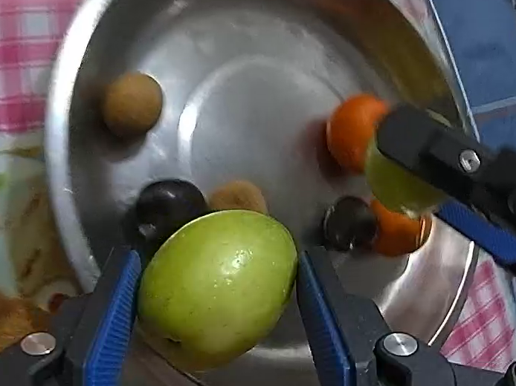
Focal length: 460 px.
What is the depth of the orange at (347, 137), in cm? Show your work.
Actual size ≈ 3.6 cm
Edge pixels: (337, 162), (367, 93)
Apparent size = √((367 − 337)² + (162 − 93)²) = 75 px
Depth = focal length × actual size ÷ apparent size = 460 × 3.6 ÷ 75 = 22.1 cm
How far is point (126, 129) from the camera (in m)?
0.172
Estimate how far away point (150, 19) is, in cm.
19.4
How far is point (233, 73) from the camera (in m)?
0.219
